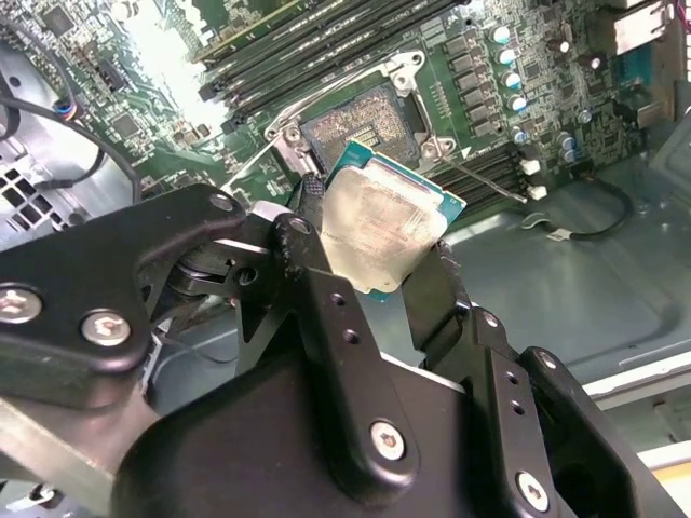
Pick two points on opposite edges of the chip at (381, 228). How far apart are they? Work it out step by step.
Real size ≈ 4.1 cm
Opposite edges: (323, 194), (425, 253)
Size in pixels = √((425 − 323)² + (253 − 194)²) = 118 px
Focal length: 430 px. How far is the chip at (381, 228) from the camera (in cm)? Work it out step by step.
Depth = focal length × real size ÷ size in pixels = 430 × 4.1 ÷ 118 = 14.9 cm
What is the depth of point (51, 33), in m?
0.22
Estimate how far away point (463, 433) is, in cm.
8.1
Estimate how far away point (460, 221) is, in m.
0.30
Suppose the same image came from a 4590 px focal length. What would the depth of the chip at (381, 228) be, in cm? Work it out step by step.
Depth = focal length × real size ÷ size in pixels = 4590 × 4.1 ÷ 118 = 159.5 cm
